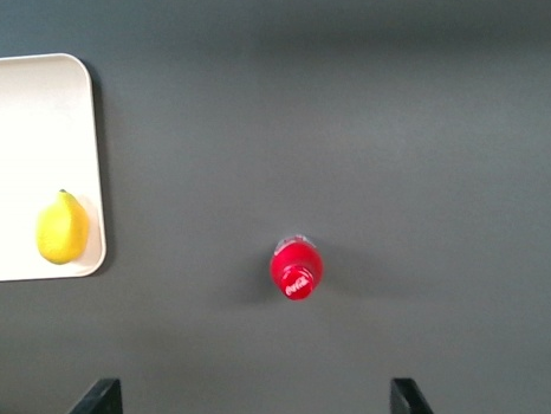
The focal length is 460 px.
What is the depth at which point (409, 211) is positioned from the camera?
0.549 m

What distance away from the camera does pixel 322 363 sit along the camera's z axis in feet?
1.824

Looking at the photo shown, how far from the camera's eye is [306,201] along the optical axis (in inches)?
21.73

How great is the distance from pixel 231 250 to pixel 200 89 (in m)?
0.197

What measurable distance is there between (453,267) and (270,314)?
0.231 metres

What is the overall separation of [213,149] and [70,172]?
0.176m

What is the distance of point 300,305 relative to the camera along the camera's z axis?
1.819 feet

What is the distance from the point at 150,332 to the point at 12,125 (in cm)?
30.3

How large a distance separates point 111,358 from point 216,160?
0.921ft

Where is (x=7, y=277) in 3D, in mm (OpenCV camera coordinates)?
(-332, 87, 560)

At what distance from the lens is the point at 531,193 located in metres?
0.546

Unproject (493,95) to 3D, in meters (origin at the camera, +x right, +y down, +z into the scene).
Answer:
(0.260, -0.133, 0.544)

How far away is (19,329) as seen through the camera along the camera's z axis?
0.563m

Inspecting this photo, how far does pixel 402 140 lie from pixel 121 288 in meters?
0.387

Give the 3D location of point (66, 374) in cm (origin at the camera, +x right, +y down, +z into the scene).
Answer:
(-26.3, 21.1, 56.3)

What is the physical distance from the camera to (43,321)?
562mm

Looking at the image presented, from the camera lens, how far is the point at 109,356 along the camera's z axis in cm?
56.1

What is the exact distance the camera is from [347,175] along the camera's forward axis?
550 mm
